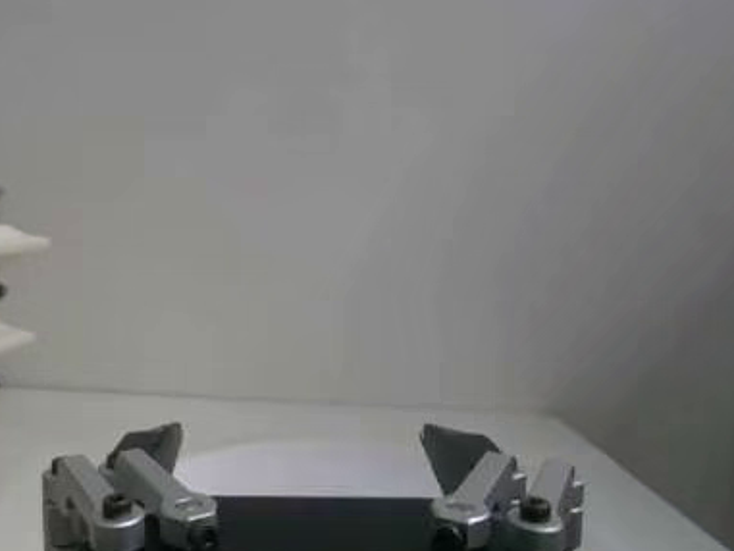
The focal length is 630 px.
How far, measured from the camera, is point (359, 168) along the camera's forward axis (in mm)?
663

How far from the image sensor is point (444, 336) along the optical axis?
70.4 centimetres

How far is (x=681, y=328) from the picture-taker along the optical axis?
73.9 cm

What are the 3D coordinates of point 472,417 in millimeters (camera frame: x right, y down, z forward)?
(111, 153, 702)

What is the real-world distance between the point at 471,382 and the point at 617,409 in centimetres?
16.9

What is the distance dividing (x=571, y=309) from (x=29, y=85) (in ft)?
2.039

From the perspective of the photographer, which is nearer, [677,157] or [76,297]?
[76,297]

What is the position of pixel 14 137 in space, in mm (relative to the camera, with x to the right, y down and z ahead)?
(-372, -146, 621)

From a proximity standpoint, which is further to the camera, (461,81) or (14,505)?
(461,81)

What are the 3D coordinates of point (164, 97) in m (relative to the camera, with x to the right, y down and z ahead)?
(-0.208, -0.183, 0.628)

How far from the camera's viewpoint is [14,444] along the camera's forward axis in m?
0.512

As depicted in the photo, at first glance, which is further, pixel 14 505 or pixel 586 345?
pixel 586 345

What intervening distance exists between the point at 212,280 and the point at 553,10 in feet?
1.445

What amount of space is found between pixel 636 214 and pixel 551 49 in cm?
19.5

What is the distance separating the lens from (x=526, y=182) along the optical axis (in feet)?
2.263

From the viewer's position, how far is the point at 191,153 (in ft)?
2.095

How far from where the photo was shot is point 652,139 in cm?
70.1

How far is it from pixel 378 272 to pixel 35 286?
36.9 cm

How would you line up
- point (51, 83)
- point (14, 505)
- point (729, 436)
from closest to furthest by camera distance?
point (14, 505) < point (51, 83) < point (729, 436)

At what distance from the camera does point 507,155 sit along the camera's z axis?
0.682 metres

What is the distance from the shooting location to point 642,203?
0.710 meters

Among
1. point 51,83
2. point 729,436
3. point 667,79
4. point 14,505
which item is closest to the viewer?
point 14,505
